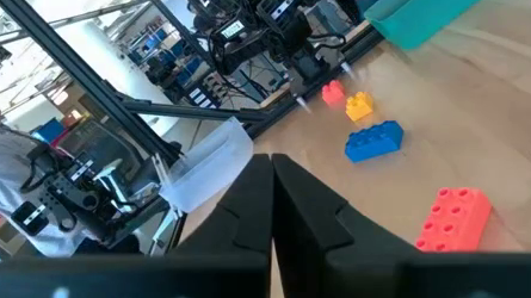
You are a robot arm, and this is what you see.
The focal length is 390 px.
Question: Which way should I jog the tool to line it up with the small blue block near (376, 141), left or right?
Answer: I'm going with right.

Question: Still short of the small blue block near (376, 141) after the jaws advance 10 cm straight ahead?
Answer: yes

